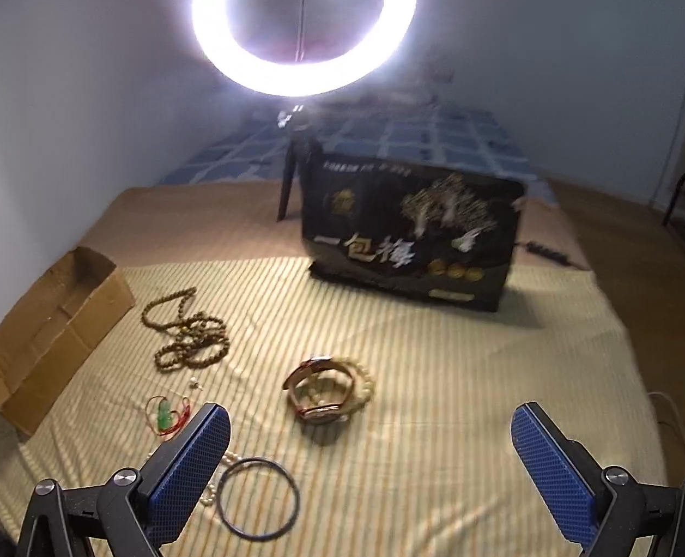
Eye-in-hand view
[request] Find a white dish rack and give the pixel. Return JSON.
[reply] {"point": null}
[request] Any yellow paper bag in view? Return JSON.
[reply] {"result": false}
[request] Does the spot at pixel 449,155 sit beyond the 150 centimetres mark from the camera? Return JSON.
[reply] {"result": false}
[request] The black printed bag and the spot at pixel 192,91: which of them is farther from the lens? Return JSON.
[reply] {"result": "spot at pixel 192,91"}
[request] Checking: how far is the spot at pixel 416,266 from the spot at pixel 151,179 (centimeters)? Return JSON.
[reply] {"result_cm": 78.7}
